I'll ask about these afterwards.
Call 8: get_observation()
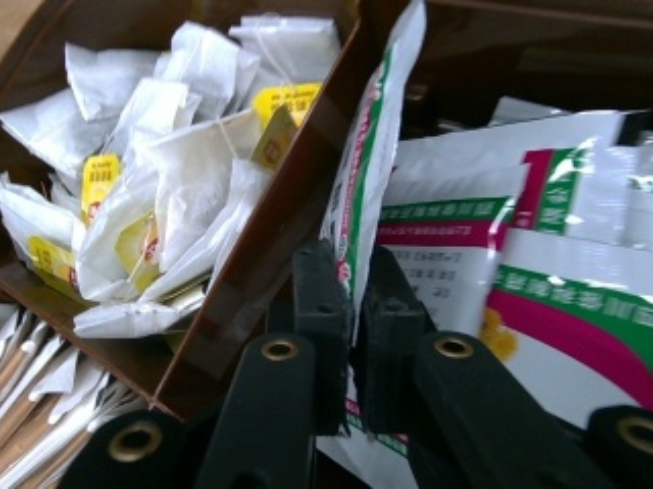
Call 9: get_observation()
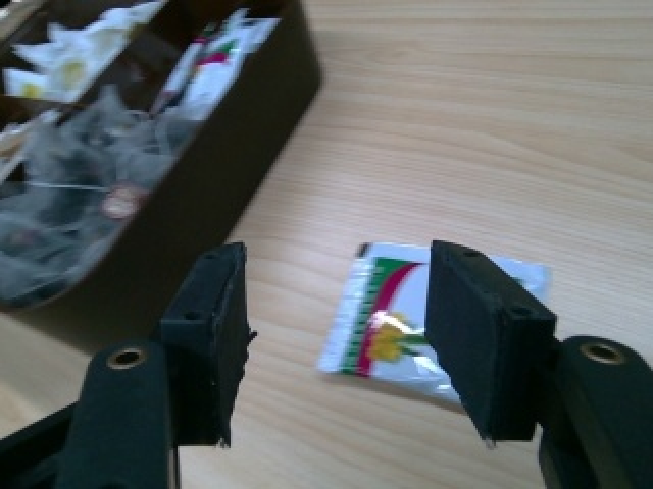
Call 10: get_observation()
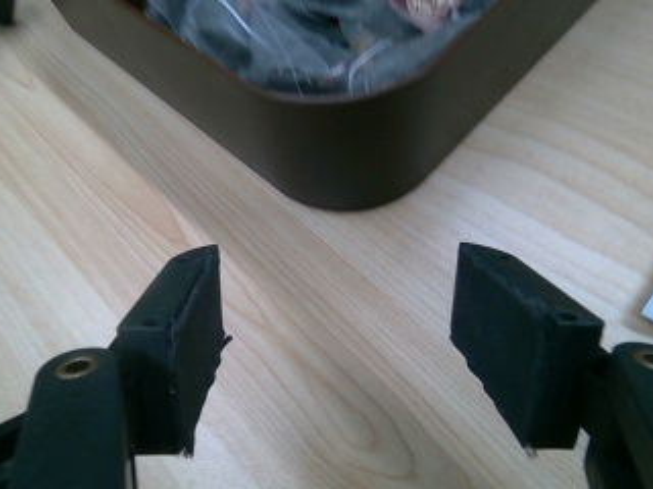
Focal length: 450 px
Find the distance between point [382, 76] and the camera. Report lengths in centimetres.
About 13.4 centimeters

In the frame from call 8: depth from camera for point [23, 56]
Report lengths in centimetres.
About 16.5 centimeters

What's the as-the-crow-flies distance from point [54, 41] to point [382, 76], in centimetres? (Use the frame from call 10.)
About 21.7 centimeters

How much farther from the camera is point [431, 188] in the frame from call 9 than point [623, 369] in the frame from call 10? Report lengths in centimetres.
17.2 centimeters

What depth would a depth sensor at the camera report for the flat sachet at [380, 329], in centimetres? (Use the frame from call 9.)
About 19.5 centimeters

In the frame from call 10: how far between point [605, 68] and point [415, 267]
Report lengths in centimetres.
About 12.2 centimeters

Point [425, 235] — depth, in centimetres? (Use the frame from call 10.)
About 17.0 centimeters

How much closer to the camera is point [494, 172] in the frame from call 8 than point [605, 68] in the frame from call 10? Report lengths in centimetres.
7.7 centimeters

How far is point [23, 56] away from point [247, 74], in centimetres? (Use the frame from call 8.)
About 9.4 centimeters

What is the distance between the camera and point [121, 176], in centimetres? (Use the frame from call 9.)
About 22.1 centimeters

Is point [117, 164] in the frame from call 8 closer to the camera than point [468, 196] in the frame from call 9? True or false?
True

